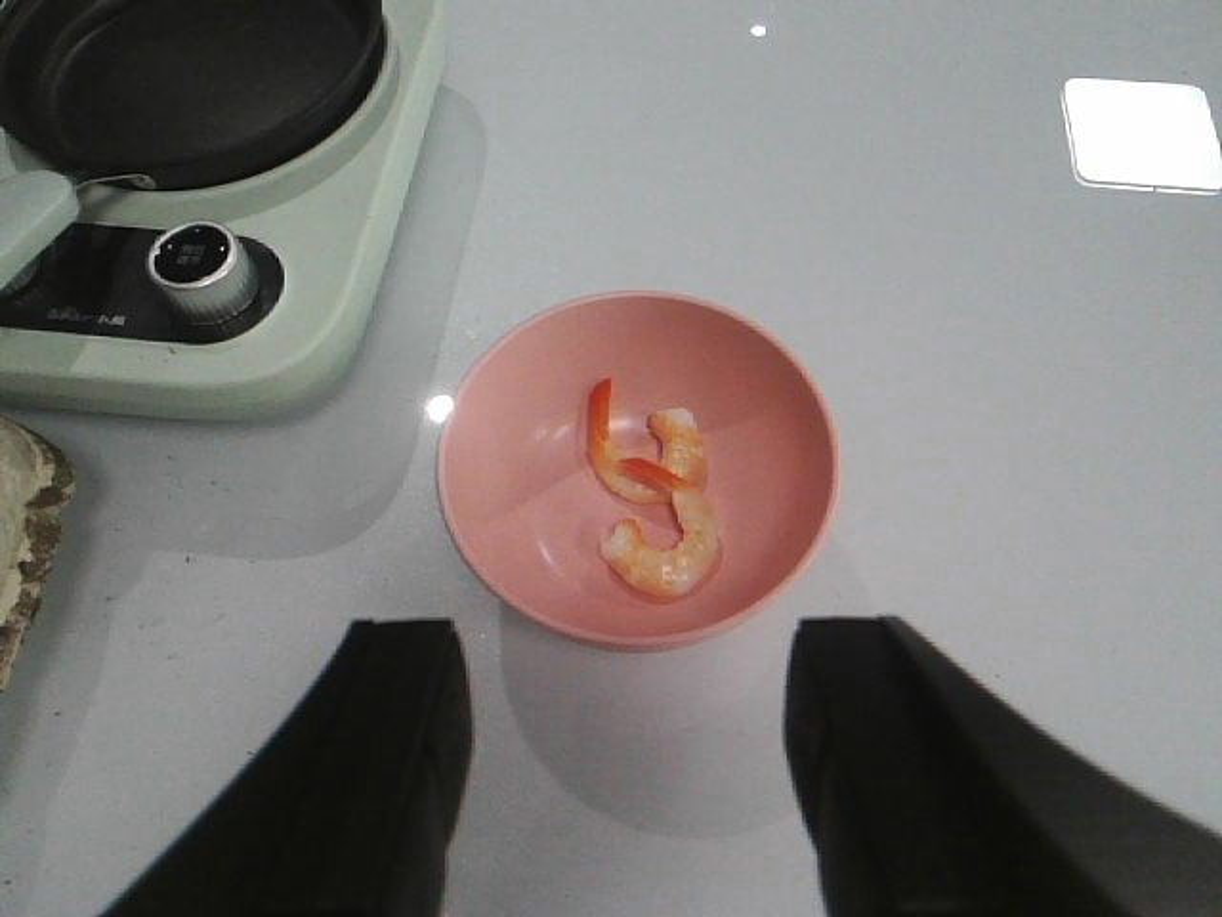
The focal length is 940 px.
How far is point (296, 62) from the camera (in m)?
0.432
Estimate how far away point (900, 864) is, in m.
0.077
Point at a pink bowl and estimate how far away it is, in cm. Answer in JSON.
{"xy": [527, 507], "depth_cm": 35.5}
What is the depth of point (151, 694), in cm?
33.8
